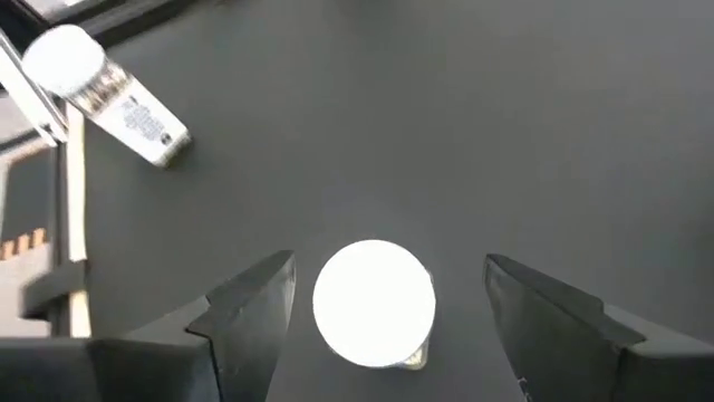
Query: To check whether a tray fits between them, you run a ruler from the white lid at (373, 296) toward the white-lidded jar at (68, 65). Which way in the picture does it point, left or right?
Result: left
Query: Is the gripper's left side, from the camera's view, the side facing the white-lidded jar?
Result: yes
Query: If a photographer sorted just the white lid and the white-lidded jar into near and far layers, would the white-lidded jar go in the foreground or the background?
Result: the background
